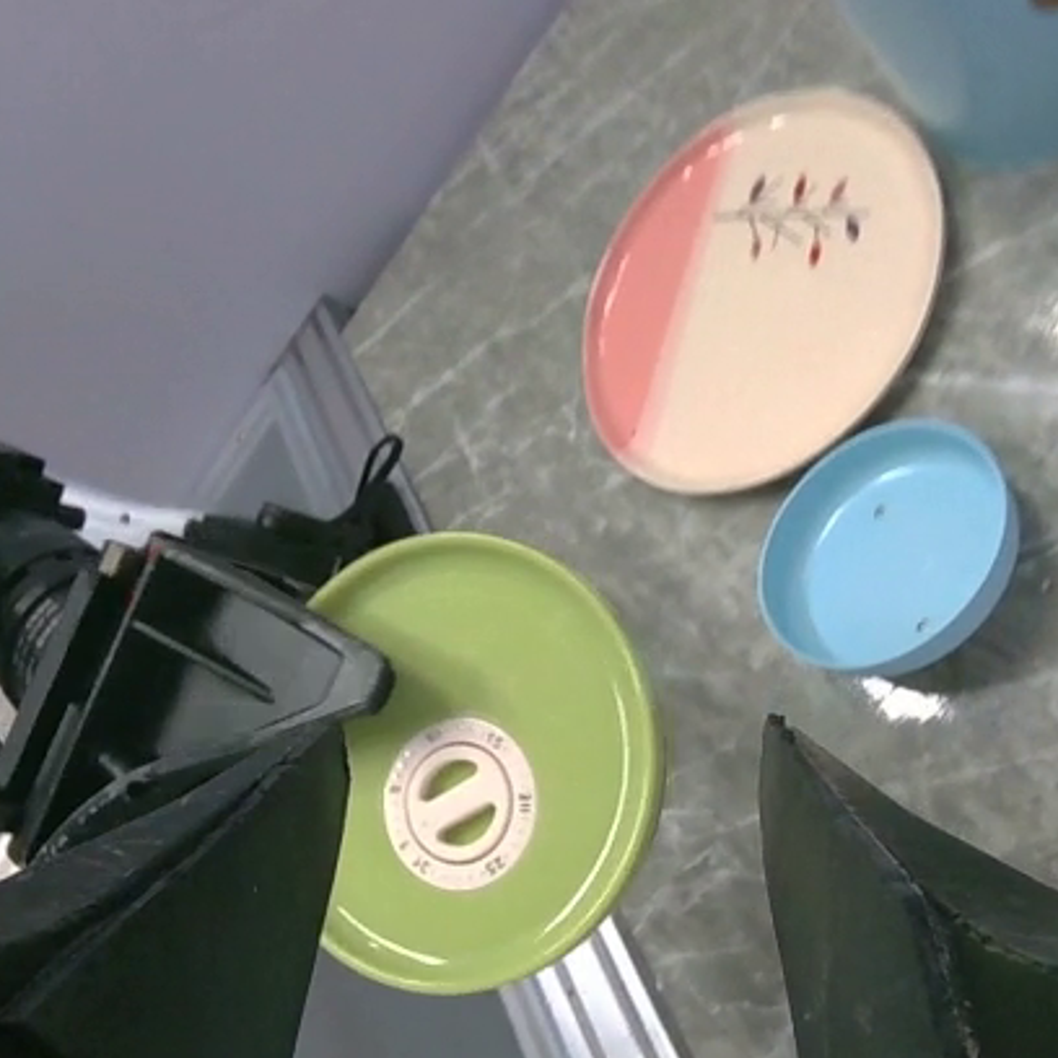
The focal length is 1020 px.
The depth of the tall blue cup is 387 mm.
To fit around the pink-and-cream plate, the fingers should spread 208 mm.
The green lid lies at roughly 250 mm from the camera.
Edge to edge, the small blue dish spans 112 mm.
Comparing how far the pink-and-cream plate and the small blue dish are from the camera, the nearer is the small blue dish.
